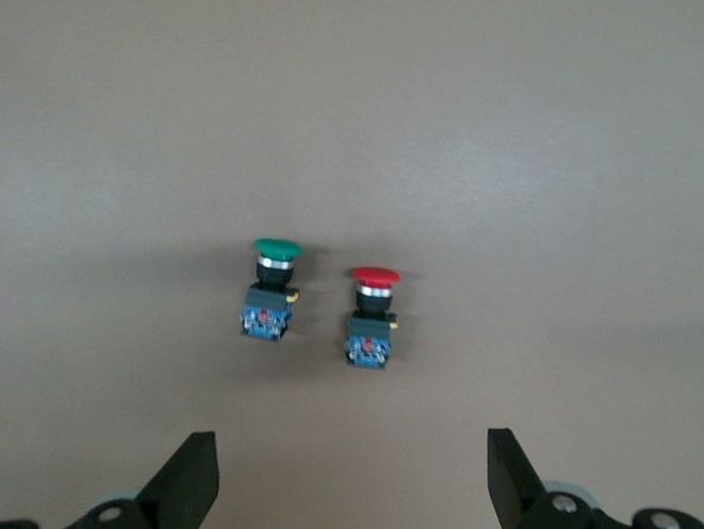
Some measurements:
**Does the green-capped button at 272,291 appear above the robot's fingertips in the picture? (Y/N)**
Y.

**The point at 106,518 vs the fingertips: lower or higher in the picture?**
Lower.

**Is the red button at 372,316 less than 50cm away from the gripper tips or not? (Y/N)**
Y.

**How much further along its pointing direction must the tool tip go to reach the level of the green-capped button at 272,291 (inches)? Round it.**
8in.

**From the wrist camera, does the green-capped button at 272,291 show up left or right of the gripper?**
Left.

